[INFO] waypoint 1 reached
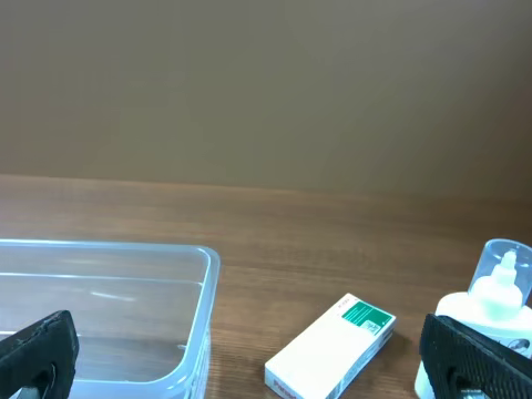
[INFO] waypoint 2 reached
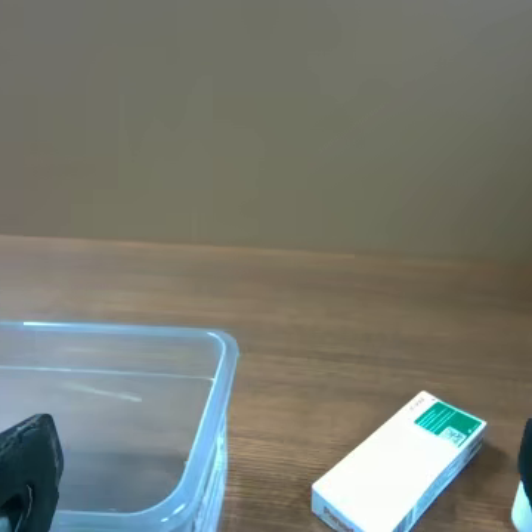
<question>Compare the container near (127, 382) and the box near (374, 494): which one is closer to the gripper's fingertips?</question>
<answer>box</answer>
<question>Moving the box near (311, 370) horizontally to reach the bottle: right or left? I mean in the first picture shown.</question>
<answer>right</answer>
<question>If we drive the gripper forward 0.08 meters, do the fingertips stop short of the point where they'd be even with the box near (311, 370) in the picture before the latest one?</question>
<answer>Yes</answer>
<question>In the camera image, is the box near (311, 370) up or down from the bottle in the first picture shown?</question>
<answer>down</answer>
